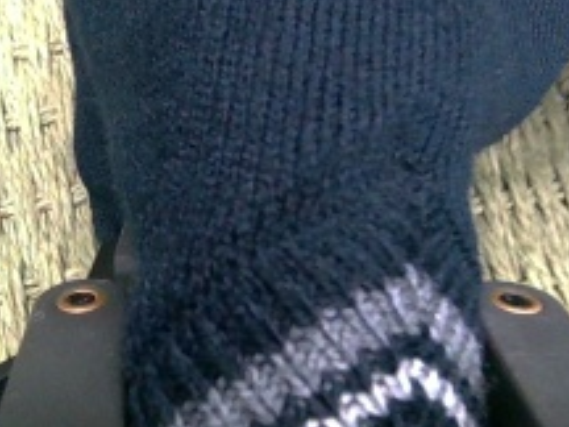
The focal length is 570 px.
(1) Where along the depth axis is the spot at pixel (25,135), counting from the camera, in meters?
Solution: About 0.164 m from the camera.
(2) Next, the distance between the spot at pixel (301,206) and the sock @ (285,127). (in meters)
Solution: Straight line: 0.011 m.
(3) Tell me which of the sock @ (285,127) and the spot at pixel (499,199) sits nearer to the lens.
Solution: Looks like the sock @ (285,127).
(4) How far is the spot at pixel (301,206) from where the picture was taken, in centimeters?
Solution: Around 7.0 cm.
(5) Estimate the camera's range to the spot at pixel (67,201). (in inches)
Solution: 6.3 in from the camera.
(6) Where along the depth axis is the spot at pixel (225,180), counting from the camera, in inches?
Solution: Its depth is about 2.8 in.
